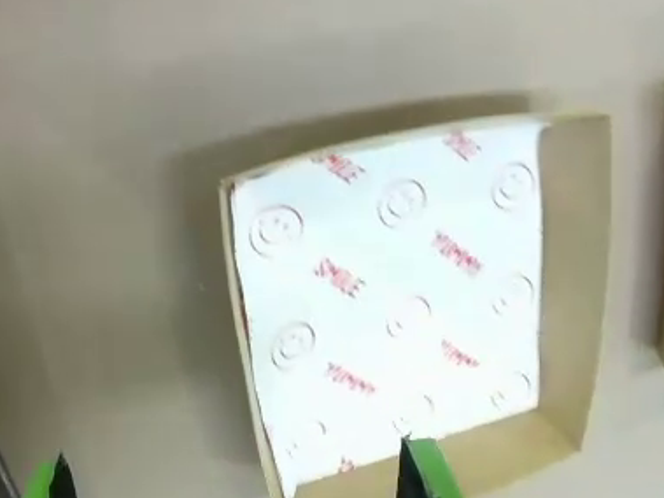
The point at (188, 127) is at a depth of 7.5 inches.
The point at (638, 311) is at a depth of 11.0 inches.
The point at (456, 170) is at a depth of 8.8 inches.
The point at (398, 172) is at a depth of 8.5 inches.
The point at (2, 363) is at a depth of 7.7 inches.
